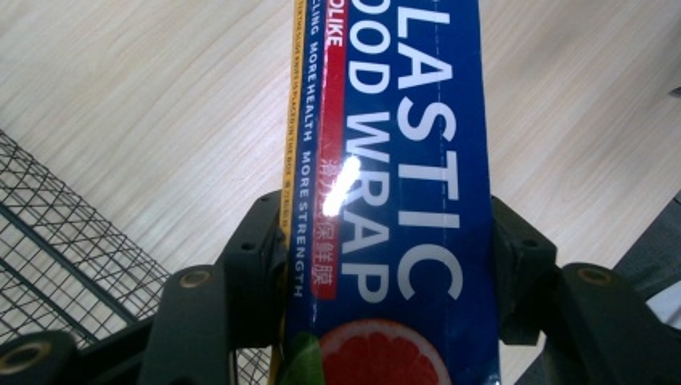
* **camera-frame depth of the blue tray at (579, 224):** No blue tray in this image
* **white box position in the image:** Not visible
